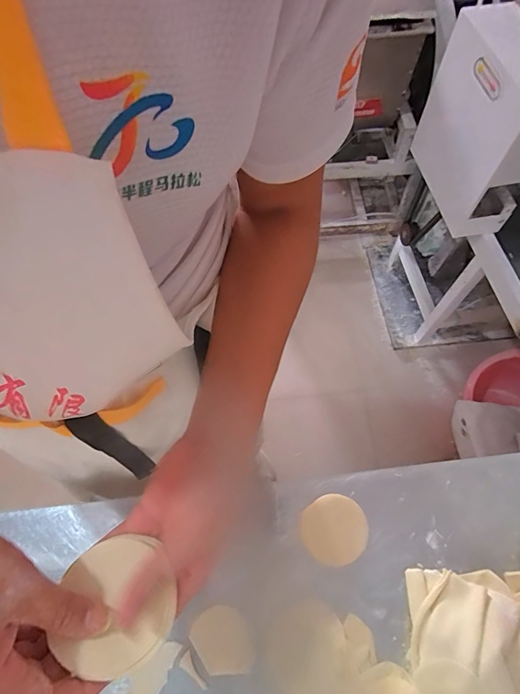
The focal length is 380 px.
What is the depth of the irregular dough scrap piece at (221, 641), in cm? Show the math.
Edges: (220, 605), (220, 676)
Actual span ≈ 8.9 cm
Span in pixels = 676 - 605 = 71 px
Distance = focal length * actual span / span in pixels = 380 * 8.9 / 71 = 47.6 cm
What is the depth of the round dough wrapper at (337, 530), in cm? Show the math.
Edges: (334, 493), (334, 567)
Actual span ≈ 10.1 cm
Span in pixels = 567 - 493 = 74 px
Distance = focal length * actual span / span in pixels = 380 * 10.1 / 74 = 51.9 cm
